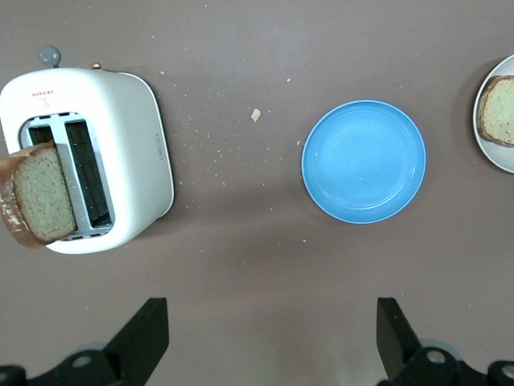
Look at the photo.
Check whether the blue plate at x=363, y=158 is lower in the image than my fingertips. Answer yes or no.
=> no
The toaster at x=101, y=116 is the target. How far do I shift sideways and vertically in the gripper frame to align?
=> 21.3 cm left, 10.2 cm up
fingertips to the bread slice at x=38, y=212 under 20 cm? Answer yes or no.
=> no
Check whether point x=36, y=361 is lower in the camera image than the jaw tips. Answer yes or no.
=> yes
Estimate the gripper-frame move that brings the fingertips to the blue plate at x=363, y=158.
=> 11.9 cm right, 4.6 cm up, 41.9 cm forward
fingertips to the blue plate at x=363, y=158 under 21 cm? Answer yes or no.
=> no
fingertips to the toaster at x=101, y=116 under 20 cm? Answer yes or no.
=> no
